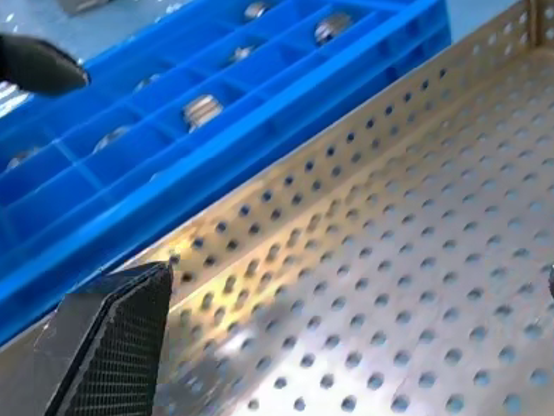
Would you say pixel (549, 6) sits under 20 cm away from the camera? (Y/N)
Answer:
N
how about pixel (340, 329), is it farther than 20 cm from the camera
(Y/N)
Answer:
Y
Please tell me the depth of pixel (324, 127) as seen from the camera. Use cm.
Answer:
32.7 cm
